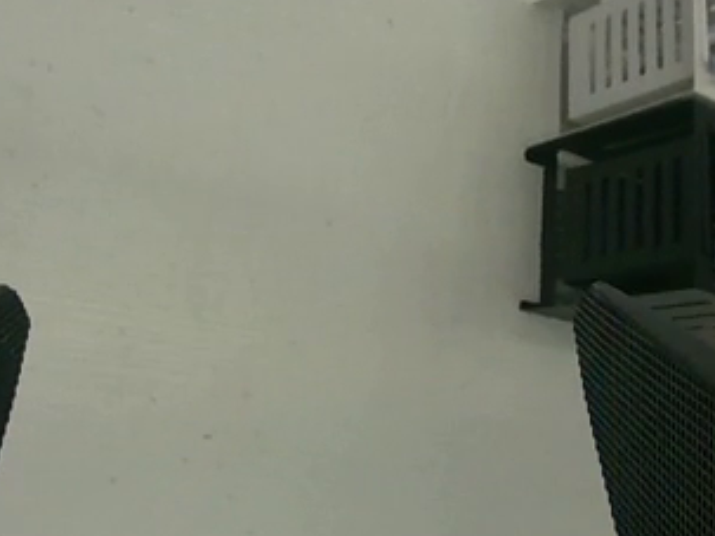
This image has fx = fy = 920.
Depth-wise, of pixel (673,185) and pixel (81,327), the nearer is pixel (81,327).
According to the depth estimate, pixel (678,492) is 11.0 cm from the camera.
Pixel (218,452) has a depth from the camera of 45.5 cm.
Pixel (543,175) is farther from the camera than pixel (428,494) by 8.9 cm.
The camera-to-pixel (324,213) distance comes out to 51.0 cm.
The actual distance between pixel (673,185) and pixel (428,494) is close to 22.0 cm.
